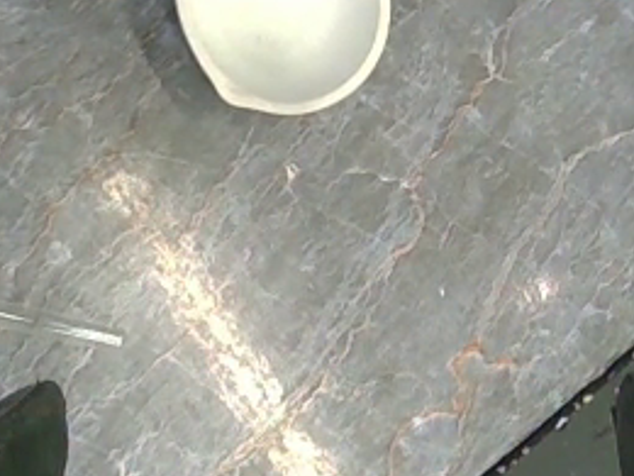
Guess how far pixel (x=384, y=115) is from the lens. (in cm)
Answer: 31.0 centimetres.
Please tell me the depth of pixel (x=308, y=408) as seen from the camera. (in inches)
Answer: 11.7 inches.
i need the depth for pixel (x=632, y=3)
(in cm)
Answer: 35.7 centimetres.
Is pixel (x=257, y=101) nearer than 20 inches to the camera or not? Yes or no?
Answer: Yes.
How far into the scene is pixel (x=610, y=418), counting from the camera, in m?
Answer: 0.348 metres.
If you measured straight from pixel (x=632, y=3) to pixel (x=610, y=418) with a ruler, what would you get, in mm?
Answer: 155 millimetres.
